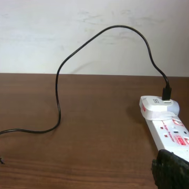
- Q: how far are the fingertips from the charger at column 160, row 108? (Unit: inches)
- 11.7 inches.
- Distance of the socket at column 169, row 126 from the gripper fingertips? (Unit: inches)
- About 11.9 inches.
